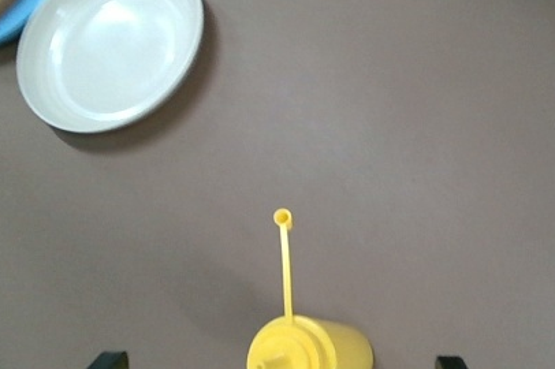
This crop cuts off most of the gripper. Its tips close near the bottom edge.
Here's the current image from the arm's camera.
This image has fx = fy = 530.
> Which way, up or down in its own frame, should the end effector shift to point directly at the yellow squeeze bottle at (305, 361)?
Go down.
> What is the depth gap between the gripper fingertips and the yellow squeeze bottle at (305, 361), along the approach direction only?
Around 8.5 cm forward.
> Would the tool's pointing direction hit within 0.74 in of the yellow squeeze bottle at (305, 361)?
No.
